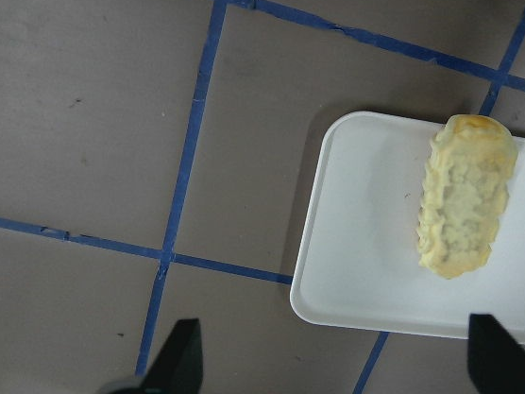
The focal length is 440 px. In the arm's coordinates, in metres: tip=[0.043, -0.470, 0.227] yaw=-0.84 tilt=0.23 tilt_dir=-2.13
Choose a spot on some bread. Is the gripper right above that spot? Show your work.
Bread: at (470, 162)
Spot straight below the gripper: (295, 149)
Offset right in the picture ≈ 0.132 m
Offset up in the picture ≈ -0.003 m
Picture right, in the arm's axes = (cos(yaw), sin(yaw)) = (cos(-0.84), sin(-0.84)) = (0.667, -0.745)
Picture up, in the arm's axes = (-sin(yaw), cos(yaw)) = (0.745, 0.667)
Move = offset right * picture right + offset up * picture up = 0.132 * (0.667, -0.745) + (-0.003) * (0.745, 0.667) = (0.086, -0.100) m
Target = tip + move = (0.043, -0.470) + (0.086, -0.100) = (0.129, -0.570) m
Length of the move = sqrt(0.086^2 + (-0.100)^2) = 0.132 m
Lined up (within 0.02 m)? 0.132 >= 0.02, so no
